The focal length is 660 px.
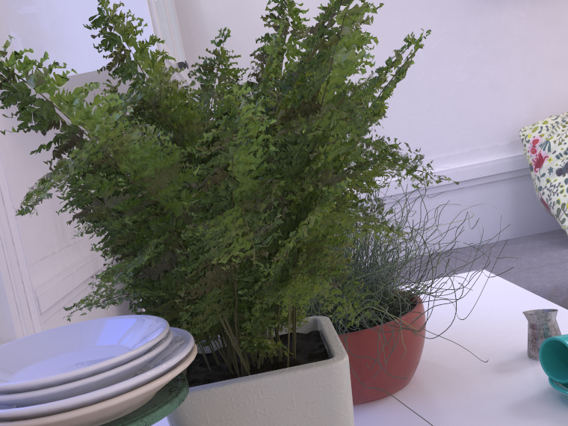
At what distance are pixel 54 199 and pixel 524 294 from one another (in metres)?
1.22

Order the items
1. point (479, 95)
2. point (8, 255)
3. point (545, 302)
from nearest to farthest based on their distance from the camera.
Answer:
point (545, 302) → point (8, 255) → point (479, 95)

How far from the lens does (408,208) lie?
2.54 metres

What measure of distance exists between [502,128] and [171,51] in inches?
53.6

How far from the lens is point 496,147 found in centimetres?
254

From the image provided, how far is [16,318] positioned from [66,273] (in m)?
0.33

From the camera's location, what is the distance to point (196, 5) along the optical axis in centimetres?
243

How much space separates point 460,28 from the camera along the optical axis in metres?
2.50

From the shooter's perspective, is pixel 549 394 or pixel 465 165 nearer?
pixel 549 394

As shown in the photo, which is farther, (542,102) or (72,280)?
(542,102)

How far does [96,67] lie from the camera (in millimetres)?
1517

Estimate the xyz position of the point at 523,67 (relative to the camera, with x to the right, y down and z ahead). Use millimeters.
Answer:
(899, -546, 2521)

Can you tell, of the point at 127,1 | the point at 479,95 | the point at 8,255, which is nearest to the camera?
the point at 8,255

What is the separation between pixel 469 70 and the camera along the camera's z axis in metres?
2.51

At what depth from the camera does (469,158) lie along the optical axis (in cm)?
254

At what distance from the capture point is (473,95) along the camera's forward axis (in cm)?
252

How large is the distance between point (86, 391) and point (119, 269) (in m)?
0.11

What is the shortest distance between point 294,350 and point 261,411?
0.25 feet

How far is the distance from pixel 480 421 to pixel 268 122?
52 centimetres

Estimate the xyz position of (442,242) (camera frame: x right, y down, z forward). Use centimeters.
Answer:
(61, 11, 256)

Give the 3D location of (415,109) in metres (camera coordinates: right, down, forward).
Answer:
(0.49, -0.39, 2.51)

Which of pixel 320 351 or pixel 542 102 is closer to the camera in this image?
pixel 320 351

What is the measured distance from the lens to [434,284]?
4.80 ft
